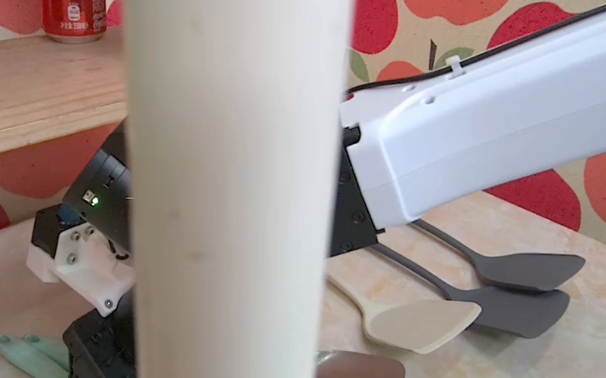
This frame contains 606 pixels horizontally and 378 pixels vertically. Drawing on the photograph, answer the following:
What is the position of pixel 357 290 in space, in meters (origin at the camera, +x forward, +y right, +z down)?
(0.565, 0.053, 0.100)

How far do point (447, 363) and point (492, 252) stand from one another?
20.5 cm

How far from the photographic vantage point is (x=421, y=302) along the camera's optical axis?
544 millimetres

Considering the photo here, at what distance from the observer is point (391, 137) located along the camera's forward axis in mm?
228

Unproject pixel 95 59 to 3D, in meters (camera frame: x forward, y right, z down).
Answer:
(0.432, -0.190, -0.111)

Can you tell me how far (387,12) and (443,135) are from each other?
708mm

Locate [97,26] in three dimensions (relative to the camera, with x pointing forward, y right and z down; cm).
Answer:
(47.1, -20.6, -15.2)

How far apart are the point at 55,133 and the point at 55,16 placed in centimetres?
18.8

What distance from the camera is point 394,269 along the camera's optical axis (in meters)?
0.61

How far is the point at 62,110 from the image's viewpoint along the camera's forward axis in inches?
13.10

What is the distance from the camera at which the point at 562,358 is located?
0.53m

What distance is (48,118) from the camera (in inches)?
12.66

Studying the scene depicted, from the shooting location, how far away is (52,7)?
448 millimetres

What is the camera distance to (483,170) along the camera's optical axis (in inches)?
9.02

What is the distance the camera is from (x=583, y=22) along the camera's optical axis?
229 mm
